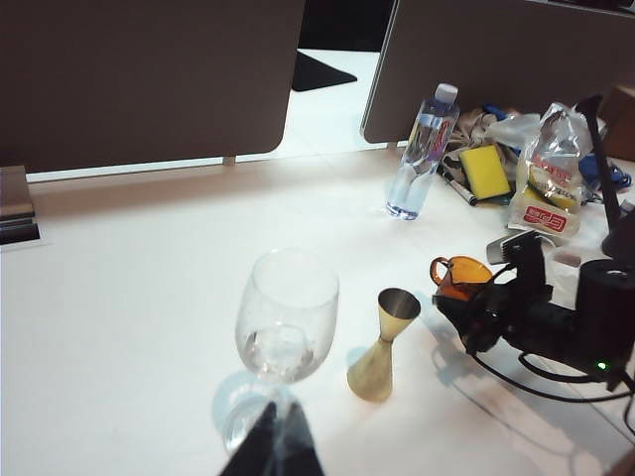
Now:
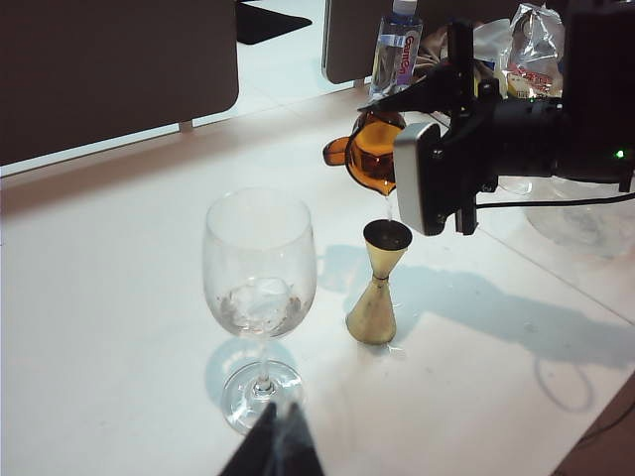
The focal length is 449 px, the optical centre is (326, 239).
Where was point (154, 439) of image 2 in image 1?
[158, 453]
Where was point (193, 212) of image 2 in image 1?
[223, 244]
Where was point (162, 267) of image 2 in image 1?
[188, 291]
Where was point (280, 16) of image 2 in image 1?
[330, 69]
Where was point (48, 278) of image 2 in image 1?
[85, 283]
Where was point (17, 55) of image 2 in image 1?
[97, 79]
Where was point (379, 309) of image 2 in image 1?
[380, 369]
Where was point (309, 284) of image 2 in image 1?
[326, 341]
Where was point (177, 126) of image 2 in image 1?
[220, 159]
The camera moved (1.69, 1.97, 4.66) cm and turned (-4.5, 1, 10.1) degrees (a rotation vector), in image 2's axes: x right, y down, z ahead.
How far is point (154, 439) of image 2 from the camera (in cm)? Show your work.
Match in image 1: (158, 453)
Lens distortion: small
Corrected for the turn = (158, 453) rotated by (4.5, -1, -10.1) degrees = (191, 438)
Parallax in x = 191 - 154 = 37 px
Pixels from centre = 191 - 326 = -135 px
Depth = (focal length * move right - pixels from centre * move ahead) / parallax = (449 * 1.69 - (-135) * 4.66) / 37 = (758.81 - (-629.1)) / 37 = 1387.91 / 37 = 37.5 cm
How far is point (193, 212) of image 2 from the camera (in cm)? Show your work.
Match in image 1: (223, 244)
Lens distortion: small
Corrected for the turn = (223, 244) rotated by (4.5, -1, -10.1) degrees = (214, 228)
Parallax in x = 214 - 193 = 21 px
Pixels from centre = 214 - 326 = -112 px
Depth = (focal length * move right - pixels from centre * move ahead) / parallax = (449 * 1.69 - (-112) * 4.66) / 21 = (758.81 - (-521.92)) / 21 = 1280.73 / 21 = 61.0 cm
